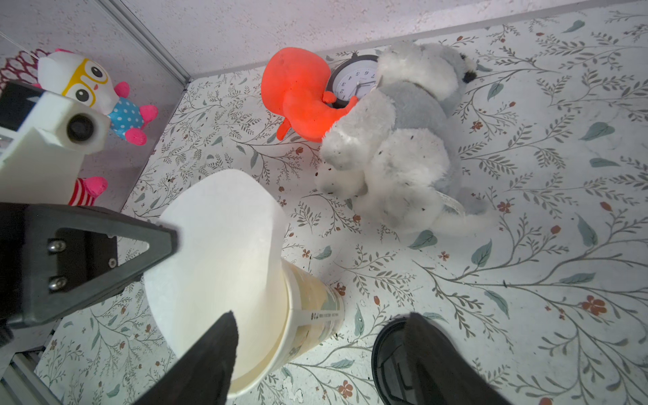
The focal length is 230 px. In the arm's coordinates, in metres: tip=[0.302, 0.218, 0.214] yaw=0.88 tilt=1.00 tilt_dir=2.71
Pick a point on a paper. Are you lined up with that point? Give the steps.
Paper: at (217, 245)
Spot straight below the gripper: (387, 328)
Error right in the picture ~ -0.080 m
Error up in the picture ~ 0.044 m
Picture right, in the arm's axes = (cos(yaw), sin(yaw)) = (cos(0.88), sin(0.88)) = (0.637, 0.771)
Picture up, in the arm's axes = (-sin(yaw), cos(yaw)) = (-0.771, 0.637)
Move = error right * picture right + error up * picture up = -0.080 * (0.637, 0.771) + 0.044 * (-0.771, 0.637) = (-0.085, -0.034) m
New position = tip + move = (0.302, 0.218) + (-0.085, -0.034) = (0.217, 0.184) m
Distance to move = sqrt((-0.085)**2 + (-0.034)**2) = 0.092 m
Lined up (within 0.02 m)? 0.092 >= 0.02, so no
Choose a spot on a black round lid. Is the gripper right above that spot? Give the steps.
Black round lid: at (388, 357)
Spot straight below the gripper: (387, 328)
Error right in the picture ~ -0.001 m
Error up in the picture ~ -0.025 m
Picture right, in the arm's axes = (cos(yaw), sin(yaw)) = (cos(0.88), sin(0.88)) = (0.637, 0.771)
Picture up, in the arm's axes = (-sin(yaw), cos(yaw)) = (-0.771, 0.637)
Move = error right * picture right + error up * picture up = -0.001 * (0.637, 0.771) + (-0.025) * (-0.771, 0.637) = (0.019, -0.017) m
New position = tip + move = (0.302, 0.218) + (0.019, -0.017) = (0.321, 0.201) m
Distance to move = sqrt(0.019**2 + (-0.017)**2) = 0.025 m
Lined up (within 0.02 m)? 0.025 >= 0.02, so no
